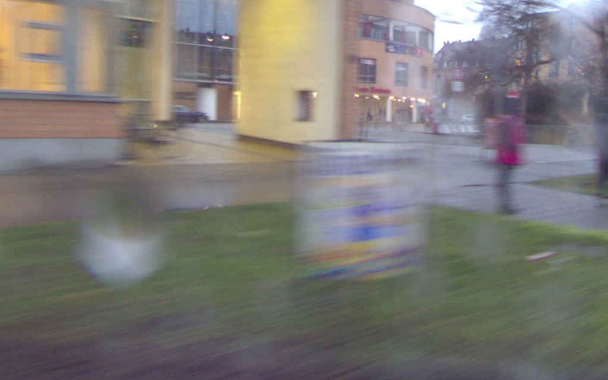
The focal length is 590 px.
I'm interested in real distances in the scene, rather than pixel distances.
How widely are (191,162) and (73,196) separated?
5.10 metres

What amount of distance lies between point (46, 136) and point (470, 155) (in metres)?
12.1

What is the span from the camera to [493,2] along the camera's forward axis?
13.3 metres

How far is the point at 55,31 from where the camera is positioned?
11.3 metres

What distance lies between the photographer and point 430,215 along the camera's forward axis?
8060 millimetres

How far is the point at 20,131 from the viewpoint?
36.4 ft

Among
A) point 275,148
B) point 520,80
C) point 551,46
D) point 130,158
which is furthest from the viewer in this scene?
point 520,80

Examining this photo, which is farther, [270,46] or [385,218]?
[270,46]

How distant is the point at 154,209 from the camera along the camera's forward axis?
7.15 metres

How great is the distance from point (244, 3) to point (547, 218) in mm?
14000

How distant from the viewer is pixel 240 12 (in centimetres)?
1981

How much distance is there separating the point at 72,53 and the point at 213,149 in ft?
17.6

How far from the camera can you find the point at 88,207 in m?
7.81

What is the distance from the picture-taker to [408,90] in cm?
6295

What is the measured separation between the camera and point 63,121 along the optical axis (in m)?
11.5

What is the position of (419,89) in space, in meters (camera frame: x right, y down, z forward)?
(12.90, -10.81, 64.77)

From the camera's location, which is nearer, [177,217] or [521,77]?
[177,217]

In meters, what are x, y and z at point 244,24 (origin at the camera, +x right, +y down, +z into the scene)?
(-2.04, -5.43, 19.71)

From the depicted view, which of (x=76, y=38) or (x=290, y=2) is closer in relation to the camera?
(x=76, y=38)

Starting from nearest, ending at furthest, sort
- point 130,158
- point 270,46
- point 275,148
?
point 130,158, point 275,148, point 270,46

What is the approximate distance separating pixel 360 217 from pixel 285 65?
11.3 m

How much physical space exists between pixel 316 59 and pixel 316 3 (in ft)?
5.21

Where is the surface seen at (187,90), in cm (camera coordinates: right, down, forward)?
(-1175, -966, 5919)
